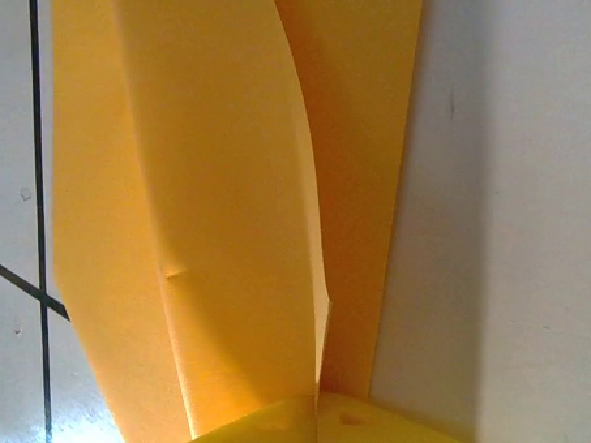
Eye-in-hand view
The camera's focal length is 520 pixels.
### Based on this photo, what's the distance between the spot at (4, 388) and the spot at (123, 90)?
[A] 241 mm
[B] 134 mm
[B] 134 mm

### What's the camera depth reading for the spot at (4, 388)?
[A] 49 mm
[B] 118 mm
[C] 183 mm
[D] 76 mm
[C] 183 mm

### How far is the spot at (258, 239) from where the picture was taken?
[A] 89 mm
[B] 58 mm
[A] 89 mm

### What distance separates the spot at (80, 111) from the camera?
[A] 119 mm
[B] 169 mm
[A] 119 mm

### Camera distance of the spot at (304, 69)?
[A] 80 mm
[B] 133 mm
[A] 80 mm

### What's the range from the camera to the spot at (123, 90)?
[A] 31 mm
[B] 58 mm
[C] 17 mm
[D] 108 mm
[D] 108 mm

### checking depth order, the spot at (89, 116) or the spot at (428, 289) nearer the camera?
[A] the spot at (428, 289)
[B] the spot at (89, 116)
[A] the spot at (428, 289)

